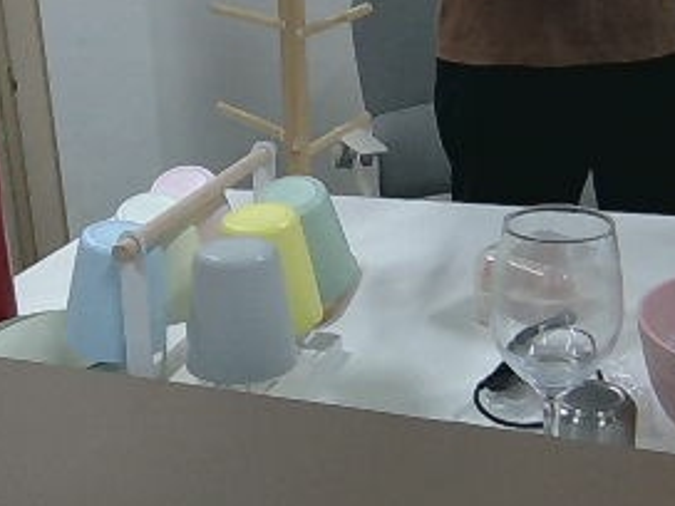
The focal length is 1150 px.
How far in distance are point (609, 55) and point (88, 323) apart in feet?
3.128

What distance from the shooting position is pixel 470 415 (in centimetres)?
86.3

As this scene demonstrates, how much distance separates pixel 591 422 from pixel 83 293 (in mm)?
345

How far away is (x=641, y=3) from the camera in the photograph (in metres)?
1.507

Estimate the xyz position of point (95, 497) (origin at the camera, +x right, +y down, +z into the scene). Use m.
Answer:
(-0.123, 0.125, 0.580)

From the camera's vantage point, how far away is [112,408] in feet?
2.189

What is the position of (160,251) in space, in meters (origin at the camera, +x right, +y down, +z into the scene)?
(-0.122, -0.001, 0.789)

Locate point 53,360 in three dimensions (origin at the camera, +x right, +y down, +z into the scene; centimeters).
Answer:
(-22.7, 8.6, 90.7)

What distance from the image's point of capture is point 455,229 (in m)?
1.258

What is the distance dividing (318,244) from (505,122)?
32.69 inches

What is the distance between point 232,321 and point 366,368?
0.755 ft

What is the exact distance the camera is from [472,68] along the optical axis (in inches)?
63.47

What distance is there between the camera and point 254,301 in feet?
2.421

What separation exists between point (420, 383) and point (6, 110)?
1.293 meters

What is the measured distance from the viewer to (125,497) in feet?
1.900

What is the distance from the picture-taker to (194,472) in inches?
23.64

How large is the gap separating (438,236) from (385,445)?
2.074 feet

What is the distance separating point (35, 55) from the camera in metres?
2.148
